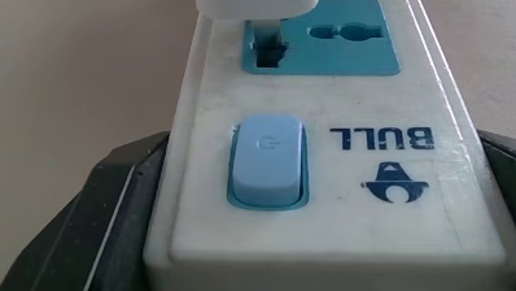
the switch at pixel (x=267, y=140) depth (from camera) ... 84 mm
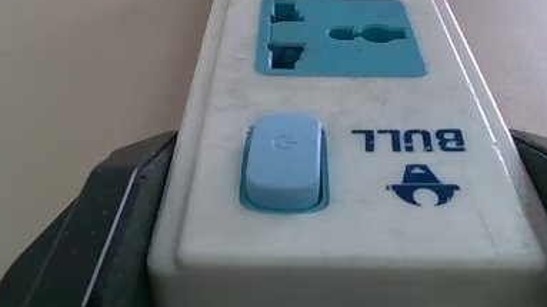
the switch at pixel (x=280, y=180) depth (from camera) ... 78 mm
